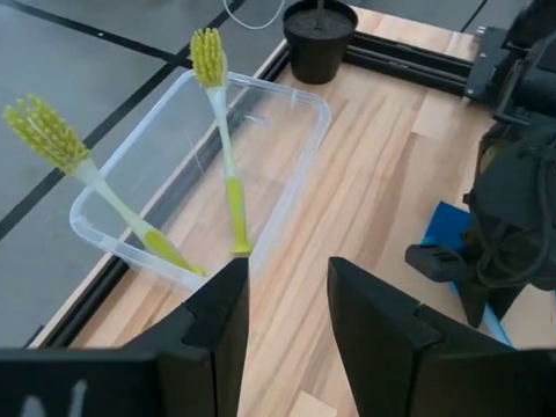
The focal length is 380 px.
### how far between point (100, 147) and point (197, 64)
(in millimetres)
roughly 1535 millimetres

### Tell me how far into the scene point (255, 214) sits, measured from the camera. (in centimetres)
roughly 51.1 centimetres

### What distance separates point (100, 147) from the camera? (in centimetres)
roughly 173.5 centimetres

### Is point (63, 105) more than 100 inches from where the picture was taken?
no

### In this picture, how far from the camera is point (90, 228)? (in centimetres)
roughly 33.2 centimetres

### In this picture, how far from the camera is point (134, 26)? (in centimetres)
roughly 229.0 centimetres

